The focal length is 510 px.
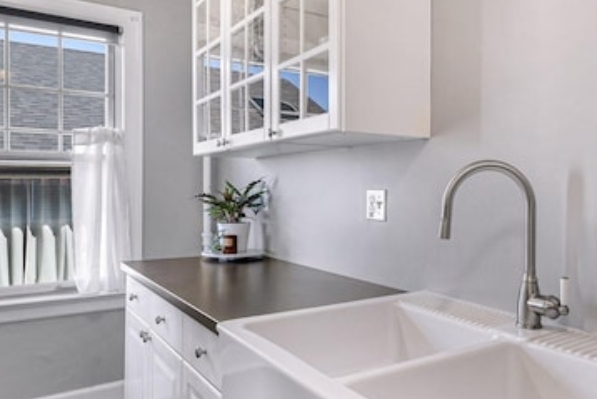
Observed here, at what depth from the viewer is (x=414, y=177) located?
159 centimetres

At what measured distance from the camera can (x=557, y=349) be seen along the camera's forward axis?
98 centimetres

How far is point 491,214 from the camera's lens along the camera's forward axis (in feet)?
4.31

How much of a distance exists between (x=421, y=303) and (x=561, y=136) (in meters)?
0.60

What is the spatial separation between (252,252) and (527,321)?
1.63 metres

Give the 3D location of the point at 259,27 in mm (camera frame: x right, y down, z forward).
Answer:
(-128, -603, 1821)

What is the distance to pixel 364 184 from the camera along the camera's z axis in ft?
5.96

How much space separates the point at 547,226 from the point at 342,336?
1.99 feet

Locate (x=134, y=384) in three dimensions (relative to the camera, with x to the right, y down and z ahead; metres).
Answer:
(-0.63, 0.73, 2.19)

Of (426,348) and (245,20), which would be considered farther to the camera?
(245,20)

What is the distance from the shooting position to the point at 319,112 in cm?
149

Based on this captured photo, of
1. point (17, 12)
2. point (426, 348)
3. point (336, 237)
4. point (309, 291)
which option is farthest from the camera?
point (17, 12)

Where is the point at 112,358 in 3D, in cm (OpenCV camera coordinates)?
(-95, 83, 296)

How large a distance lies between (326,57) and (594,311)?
0.95 meters

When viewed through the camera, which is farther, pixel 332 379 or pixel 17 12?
pixel 17 12

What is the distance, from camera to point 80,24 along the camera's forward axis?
288cm

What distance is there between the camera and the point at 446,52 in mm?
1456

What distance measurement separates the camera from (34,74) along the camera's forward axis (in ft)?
9.21

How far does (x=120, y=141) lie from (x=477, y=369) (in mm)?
2380

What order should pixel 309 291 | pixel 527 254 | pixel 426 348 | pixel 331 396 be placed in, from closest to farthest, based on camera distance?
pixel 331 396 → pixel 527 254 → pixel 426 348 → pixel 309 291

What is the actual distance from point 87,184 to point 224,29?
1.21 metres

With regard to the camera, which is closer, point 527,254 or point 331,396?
point 331,396

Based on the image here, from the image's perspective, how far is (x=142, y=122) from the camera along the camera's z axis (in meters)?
3.00
